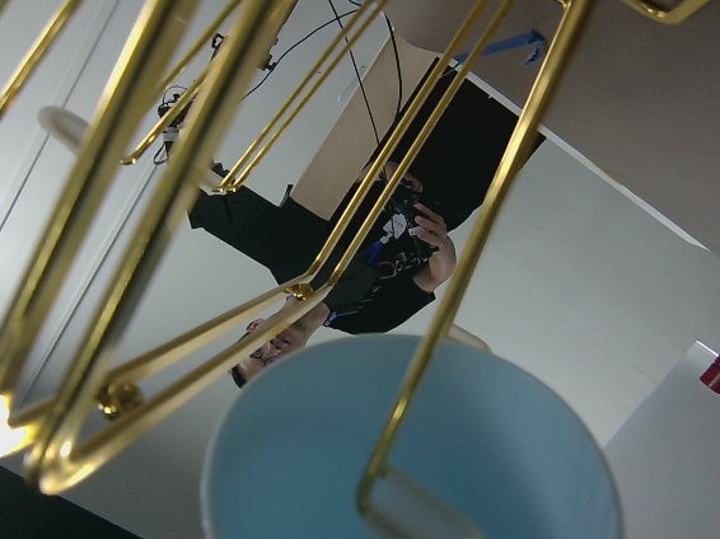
what depth is the spot at (576,286) at
Answer in meters. Leave out the unit. -> 2.66
Checking: how far is the spot at (560,267) from my camera right now? Answer in meters. Leave out the unit. -> 2.63
closer one? the spot at (309,247) / the spot at (653,23) -> spot at (653,23)
Give the 3D distance separating the spot at (87,169) and the spot at (13,417). Answer in meters. Leave out the unit. -> 0.05
Could you estimate how far the spot at (13,417) is from the camera? Answer in meters. Leave out the unit. -> 0.12
Say the depth of the spot at (87,169). Answer in meters. Leave out the unit. -> 0.11
Let me know whether the spot at (256,238) is farther from the camera than 0.7m. Answer yes or no. -> yes
how far is it the spot at (653,23) to the spot at (256,238)
Answer in meters. Leave out the unit. -> 1.01
